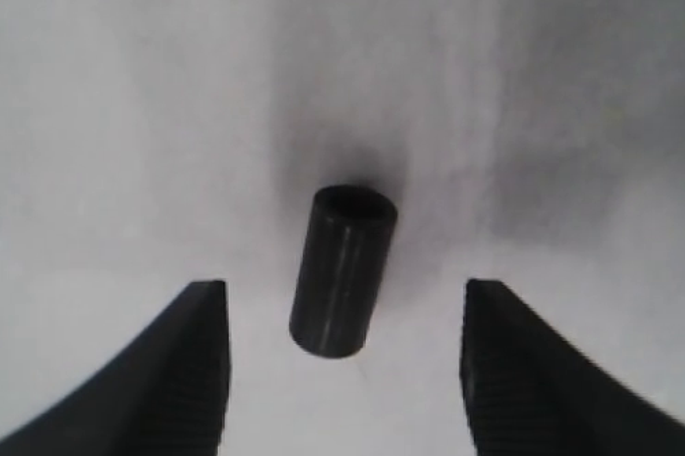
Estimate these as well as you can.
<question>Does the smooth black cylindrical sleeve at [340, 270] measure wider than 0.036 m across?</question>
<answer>Nope.</answer>
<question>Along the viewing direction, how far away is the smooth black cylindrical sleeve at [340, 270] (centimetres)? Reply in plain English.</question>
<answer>The smooth black cylindrical sleeve at [340, 270] appears at a camera distance of 13.8 cm.</answer>
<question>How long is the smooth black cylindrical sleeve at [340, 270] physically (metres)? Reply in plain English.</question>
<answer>In real life, the smooth black cylindrical sleeve at [340, 270] is about 0.037 m long.</answer>
